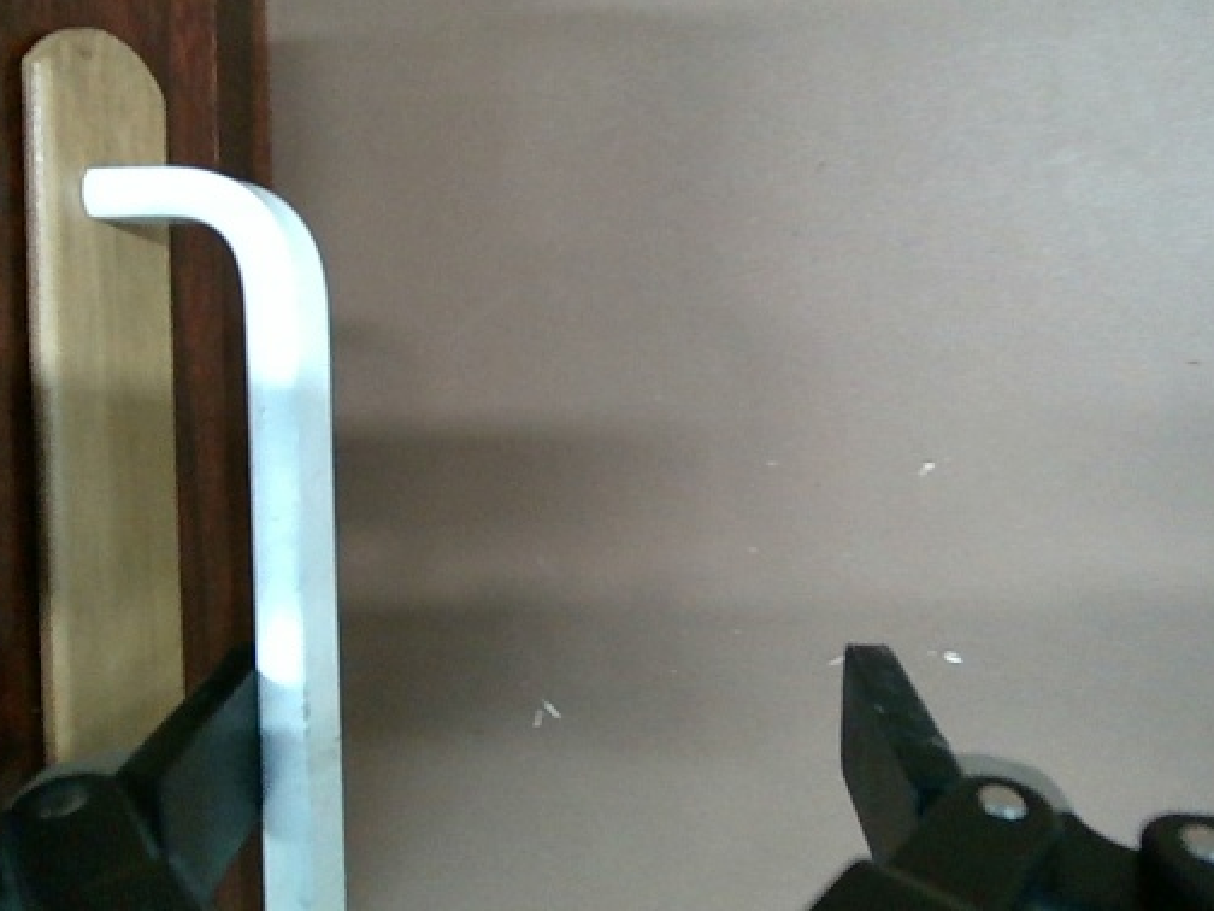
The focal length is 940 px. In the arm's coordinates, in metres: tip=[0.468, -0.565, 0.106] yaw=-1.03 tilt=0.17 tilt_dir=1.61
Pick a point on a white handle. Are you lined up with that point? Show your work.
White handle: pixel (251, 218)
Going straight down, the gripper lands at: (651, 547)
Gap right in the image ≈ -0.037 m
Gap up in the image ≈ 0.082 m
Image right, in the arm's axes = (cos(yaw), sin(yaw)) = (cos(-1.03), sin(-1.03)) = (0.515, -0.857)
Image up, in the arm's axes = (-sin(yaw), cos(yaw)) = (0.857, 0.515)
Move = gap right × image right + gap up × image up = -0.037 × (0.515, -0.857) + 0.082 × (0.857, 0.515) = (0.051, 0.074) m
Target = tip + move = (0.468, -0.565) + (0.051, 0.074) = (0.519, -0.491) m
Distance to move = √(0.051² + 0.074²) = 0.090 m
Lined up (within 0.02 m)? 0.090 ≥ 0.02, so no
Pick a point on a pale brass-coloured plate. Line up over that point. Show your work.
Pale brass-coloured plate: pixel (102, 362)
Going straight down, the gripper lands at: (651, 547)
Gap right in the image ≈ -0.065 m
Gap up in the image ≈ 0.061 m
Image right, in the arm's axes = (cos(yaw), sin(yaw)) = (cos(-1.03), sin(-1.03)) = (0.515, -0.857)
Image up, in the arm's axes = (-sin(yaw), cos(yaw)) = (0.857, 0.515)
Move = gap right × image right + gap up × image up = -0.065 × (0.515, -0.857) + 0.061 × (0.857, 0.515) = (0.019, 0.087) m
Target = tip + move = (0.468, -0.565) + (0.019, 0.087) = (0.487, -0.478) m
Distance to move = √(0.019² + 0.087²) = 0.089 m
Lined up before the move (within 0.02 m)? 0.089 ≥ 0.02, so no
